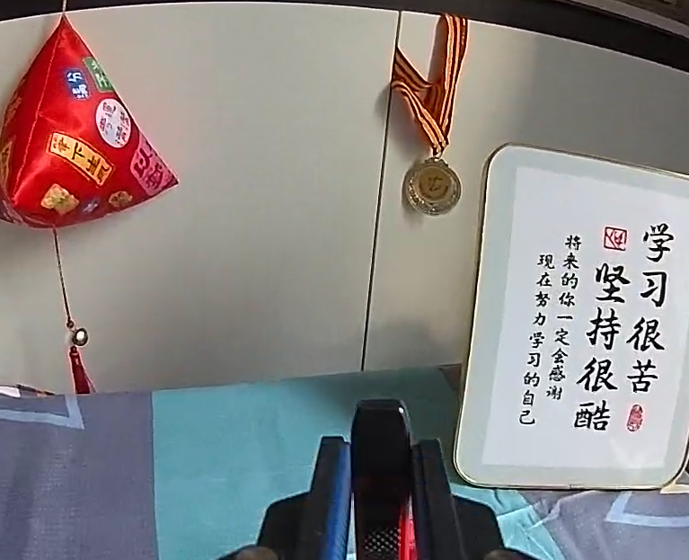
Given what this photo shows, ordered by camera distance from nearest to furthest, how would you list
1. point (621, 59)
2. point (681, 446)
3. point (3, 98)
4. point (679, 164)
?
point (681, 446) < point (3, 98) < point (621, 59) < point (679, 164)

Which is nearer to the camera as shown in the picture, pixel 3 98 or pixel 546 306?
pixel 546 306

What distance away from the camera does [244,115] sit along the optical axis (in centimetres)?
55.6

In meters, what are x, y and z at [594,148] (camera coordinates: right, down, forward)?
(0.325, -0.178, 0.660)

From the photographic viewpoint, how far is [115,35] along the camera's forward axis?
0.483 m

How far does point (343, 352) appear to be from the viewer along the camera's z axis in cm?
72.1

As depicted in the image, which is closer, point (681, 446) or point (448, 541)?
point (448, 541)

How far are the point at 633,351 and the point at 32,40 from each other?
24.32 inches

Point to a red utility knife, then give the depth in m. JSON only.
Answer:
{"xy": [380, 546], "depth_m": 0.115}

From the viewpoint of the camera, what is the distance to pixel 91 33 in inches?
18.68

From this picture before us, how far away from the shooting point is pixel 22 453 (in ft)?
1.162

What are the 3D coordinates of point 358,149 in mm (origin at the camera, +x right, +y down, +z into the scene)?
(15, -145, 601)

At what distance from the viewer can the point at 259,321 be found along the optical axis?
673 millimetres

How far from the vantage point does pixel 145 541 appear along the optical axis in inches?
12.01

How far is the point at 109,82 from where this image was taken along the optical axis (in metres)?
0.501

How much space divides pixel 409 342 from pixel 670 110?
0.502 metres

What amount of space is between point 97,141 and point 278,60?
0.205 meters

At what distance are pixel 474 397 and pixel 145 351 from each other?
0.444 m
